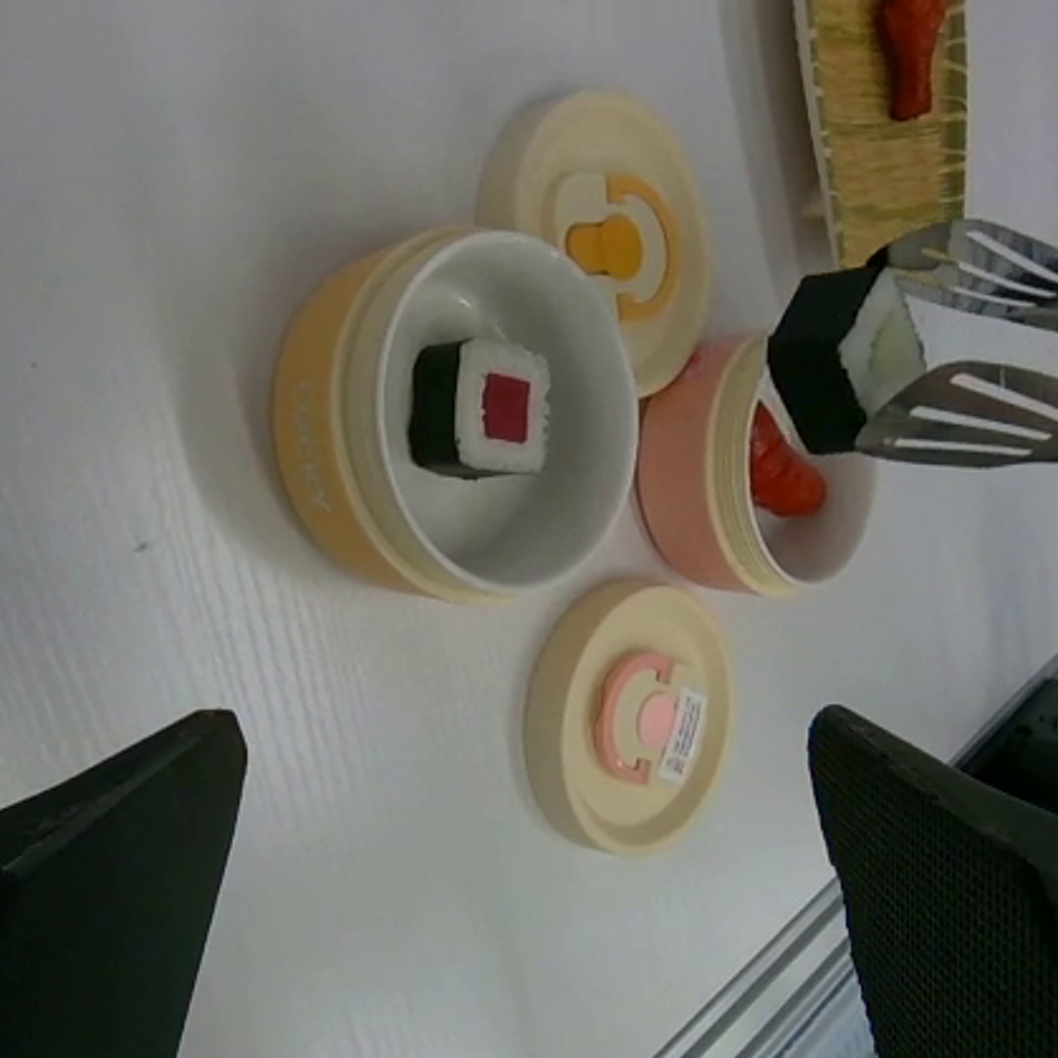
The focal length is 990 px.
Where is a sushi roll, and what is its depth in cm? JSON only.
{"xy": [478, 422], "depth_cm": 31.0}
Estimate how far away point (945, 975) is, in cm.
10.1
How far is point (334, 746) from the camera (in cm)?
32.6
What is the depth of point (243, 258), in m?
0.29
